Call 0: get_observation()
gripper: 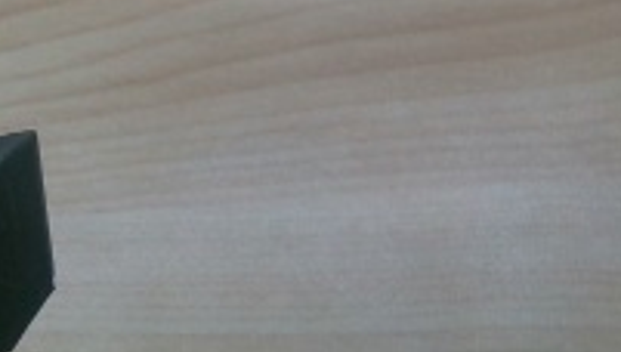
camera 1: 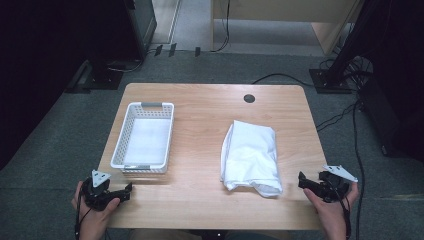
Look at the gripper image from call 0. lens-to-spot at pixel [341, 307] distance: 14 cm
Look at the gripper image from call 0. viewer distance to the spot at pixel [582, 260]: 14 cm
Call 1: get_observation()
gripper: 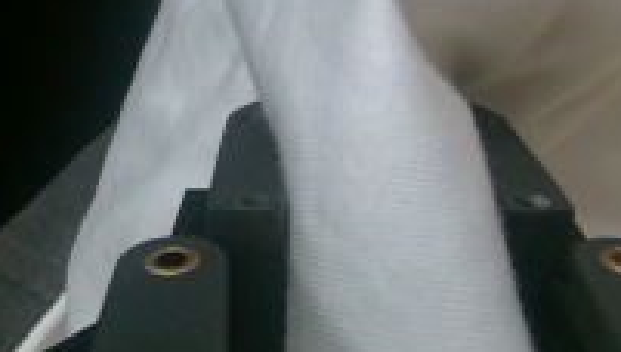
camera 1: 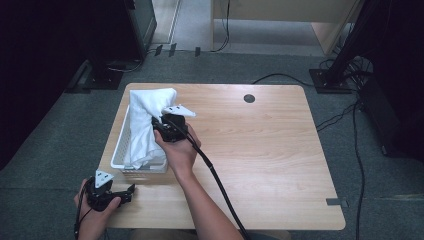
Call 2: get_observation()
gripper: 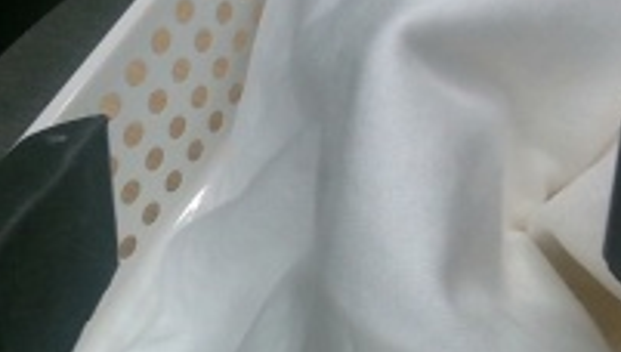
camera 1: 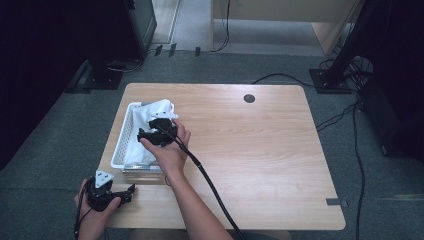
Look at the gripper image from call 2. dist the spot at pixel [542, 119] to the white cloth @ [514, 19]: 2 cm
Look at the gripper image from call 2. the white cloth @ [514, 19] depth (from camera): 11 cm
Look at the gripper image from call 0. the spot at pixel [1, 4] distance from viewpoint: 17 cm
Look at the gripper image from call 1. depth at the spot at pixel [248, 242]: 8 cm
